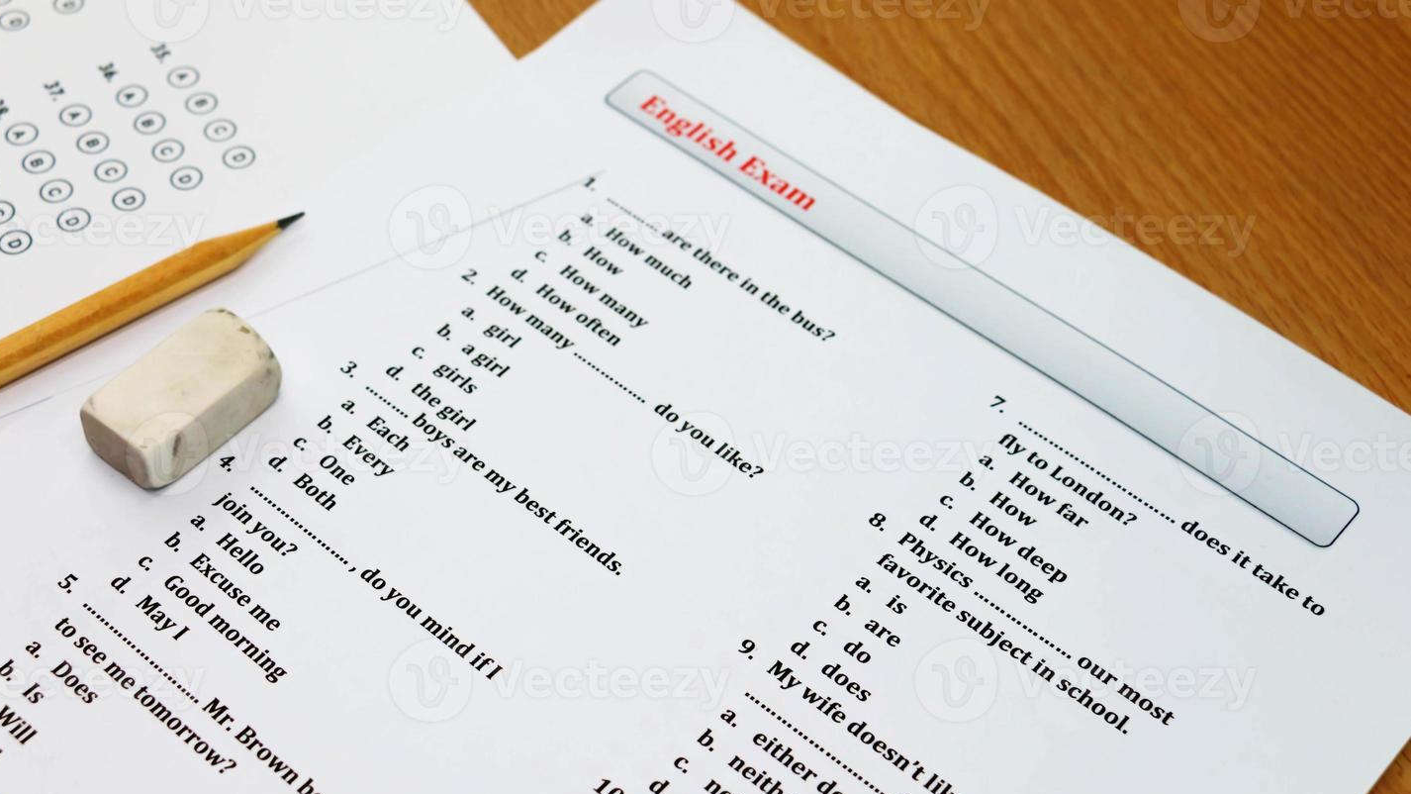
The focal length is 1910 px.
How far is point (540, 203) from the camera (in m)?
0.360
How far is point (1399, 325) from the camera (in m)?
0.350
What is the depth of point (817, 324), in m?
0.347
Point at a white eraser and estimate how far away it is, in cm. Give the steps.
Pixel: (182, 399)
Opposite edges: (101, 456), (265, 342)
Size in pixels = √((265 - 101)² + (456 - 342)²) = 200 px
Actual size ≈ 3.3 cm
Depth = focal length · actual size / size in pixels = 1910 · 3.3 / 200 = 31.5 cm
